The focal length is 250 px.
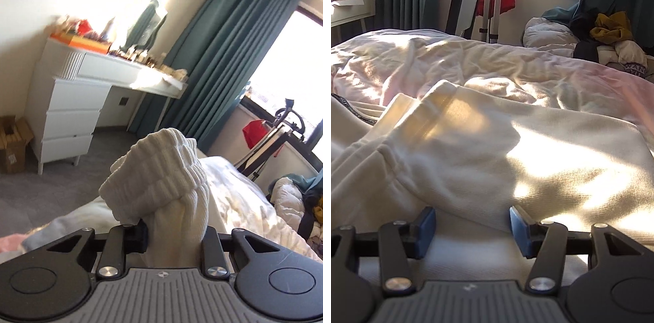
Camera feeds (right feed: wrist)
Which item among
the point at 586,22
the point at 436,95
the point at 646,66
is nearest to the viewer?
the point at 436,95

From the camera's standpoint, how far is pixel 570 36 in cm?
103.2

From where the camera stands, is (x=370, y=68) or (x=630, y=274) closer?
(x=630, y=274)

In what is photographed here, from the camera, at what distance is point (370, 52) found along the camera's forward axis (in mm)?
441

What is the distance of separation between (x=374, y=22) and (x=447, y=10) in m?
0.576

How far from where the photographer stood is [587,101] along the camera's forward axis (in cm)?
41.0

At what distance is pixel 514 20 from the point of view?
4.493ft

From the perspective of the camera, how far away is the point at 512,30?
140.7 centimetres

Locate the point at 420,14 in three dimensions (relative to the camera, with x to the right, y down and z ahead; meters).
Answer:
(-0.472, -1.005, 1.407)

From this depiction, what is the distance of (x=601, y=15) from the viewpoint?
100.4cm

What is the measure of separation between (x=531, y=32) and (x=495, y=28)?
26.6 cm

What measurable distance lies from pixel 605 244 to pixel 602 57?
1083 millimetres

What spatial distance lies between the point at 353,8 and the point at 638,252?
1.756 metres

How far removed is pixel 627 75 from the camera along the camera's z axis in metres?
0.490

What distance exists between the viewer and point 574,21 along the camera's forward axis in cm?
103.8

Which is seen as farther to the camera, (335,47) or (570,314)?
(335,47)

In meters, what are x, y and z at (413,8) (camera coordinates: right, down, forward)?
(-0.518, -1.049, 1.386)

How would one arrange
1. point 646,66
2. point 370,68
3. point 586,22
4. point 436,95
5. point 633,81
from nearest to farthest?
point 436,95
point 370,68
point 633,81
point 646,66
point 586,22

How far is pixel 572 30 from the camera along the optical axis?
1.056m

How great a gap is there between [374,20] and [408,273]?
1.978 meters

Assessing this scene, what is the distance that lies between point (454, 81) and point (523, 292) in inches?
15.55

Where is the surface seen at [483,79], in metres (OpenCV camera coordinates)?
(-0.014, -0.148, 0.427)

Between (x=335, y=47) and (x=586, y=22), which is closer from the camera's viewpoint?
(x=335, y=47)
